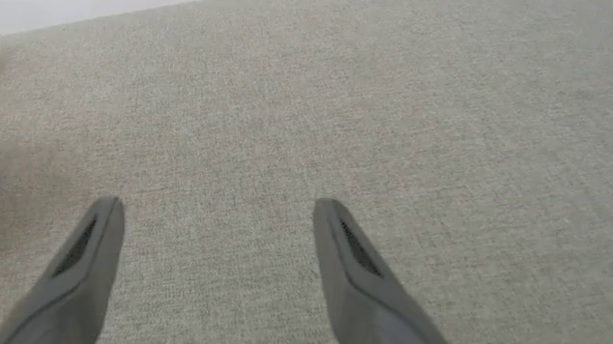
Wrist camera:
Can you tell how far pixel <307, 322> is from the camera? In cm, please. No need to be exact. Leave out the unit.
17
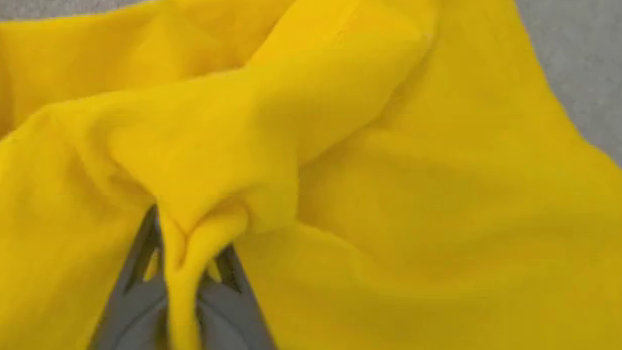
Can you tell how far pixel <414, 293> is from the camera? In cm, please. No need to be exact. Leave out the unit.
14
